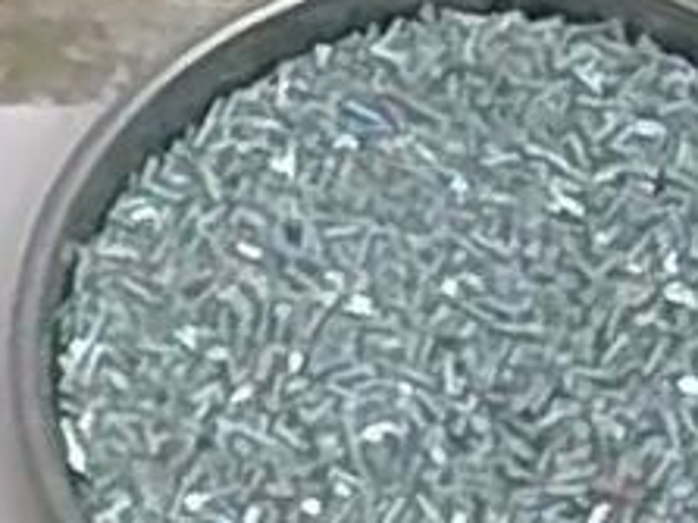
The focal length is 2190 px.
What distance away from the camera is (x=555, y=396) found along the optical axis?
343 millimetres

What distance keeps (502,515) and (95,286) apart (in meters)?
0.071

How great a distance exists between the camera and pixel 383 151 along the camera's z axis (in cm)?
36.2

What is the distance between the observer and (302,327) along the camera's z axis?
0.342m

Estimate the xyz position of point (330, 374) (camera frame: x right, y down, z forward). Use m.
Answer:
(-0.003, 0.017, 0.340)

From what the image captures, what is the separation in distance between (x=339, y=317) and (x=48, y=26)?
87 mm

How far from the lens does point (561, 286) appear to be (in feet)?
1.150

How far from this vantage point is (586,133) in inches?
14.20

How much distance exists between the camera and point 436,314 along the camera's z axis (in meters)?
0.347

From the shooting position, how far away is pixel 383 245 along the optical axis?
352 mm

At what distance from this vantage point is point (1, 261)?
14.49 inches

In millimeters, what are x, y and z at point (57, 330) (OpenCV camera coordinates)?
(-43, 10, 340)

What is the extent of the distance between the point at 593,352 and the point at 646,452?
20mm

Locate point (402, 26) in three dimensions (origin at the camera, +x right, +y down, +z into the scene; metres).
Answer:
(0.009, -0.039, 0.371)

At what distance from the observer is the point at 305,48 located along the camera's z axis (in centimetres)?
36.9

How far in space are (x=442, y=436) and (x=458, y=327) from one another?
18 millimetres
